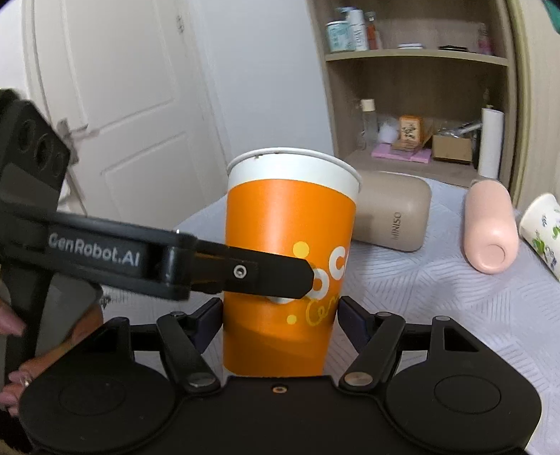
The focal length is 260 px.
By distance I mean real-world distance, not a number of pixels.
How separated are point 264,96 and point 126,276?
1278mm

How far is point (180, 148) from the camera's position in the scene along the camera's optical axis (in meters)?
1.250

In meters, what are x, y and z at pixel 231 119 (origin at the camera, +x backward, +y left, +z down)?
(-1.357, 0.260, -0.590)

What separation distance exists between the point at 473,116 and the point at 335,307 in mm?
858

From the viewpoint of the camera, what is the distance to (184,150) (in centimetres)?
126.9

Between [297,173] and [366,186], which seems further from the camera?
[366,186]

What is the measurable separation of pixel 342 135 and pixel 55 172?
71.2cm

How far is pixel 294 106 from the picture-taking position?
1.111 m

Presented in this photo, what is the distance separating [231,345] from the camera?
4.52 inches

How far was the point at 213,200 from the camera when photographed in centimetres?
148.4

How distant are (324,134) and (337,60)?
478 millimetres

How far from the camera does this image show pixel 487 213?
19.3 centimetres

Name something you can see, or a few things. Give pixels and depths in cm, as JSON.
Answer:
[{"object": "pale grey patterned tablecloth", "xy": [443, 299], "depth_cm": 18.9}]

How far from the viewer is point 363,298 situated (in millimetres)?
215

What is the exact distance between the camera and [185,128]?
124.2 cm

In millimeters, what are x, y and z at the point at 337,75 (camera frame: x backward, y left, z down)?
(-638, -158, -421)

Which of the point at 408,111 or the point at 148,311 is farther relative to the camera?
the point at 408,111

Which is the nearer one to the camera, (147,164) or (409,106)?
(409,106)
